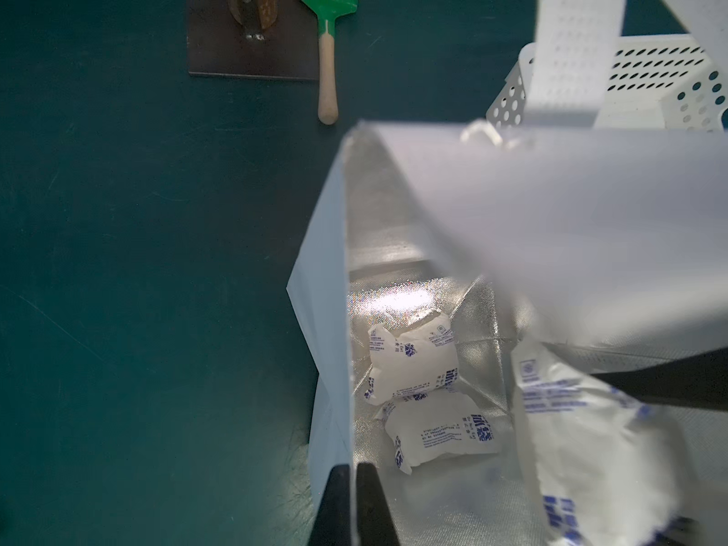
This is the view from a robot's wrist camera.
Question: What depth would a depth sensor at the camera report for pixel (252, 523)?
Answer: 27.7 cm

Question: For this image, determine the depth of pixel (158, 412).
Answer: 27.7 cm

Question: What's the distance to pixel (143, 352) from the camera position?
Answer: 28.2 cm

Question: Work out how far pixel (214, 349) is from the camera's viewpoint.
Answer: 29.3 cm

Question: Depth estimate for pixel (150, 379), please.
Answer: 28.0 cm

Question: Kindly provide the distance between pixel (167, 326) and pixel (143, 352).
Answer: 3.0 cm

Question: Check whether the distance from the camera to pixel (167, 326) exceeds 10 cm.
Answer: yep

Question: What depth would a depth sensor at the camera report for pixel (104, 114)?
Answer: 30.8 cm

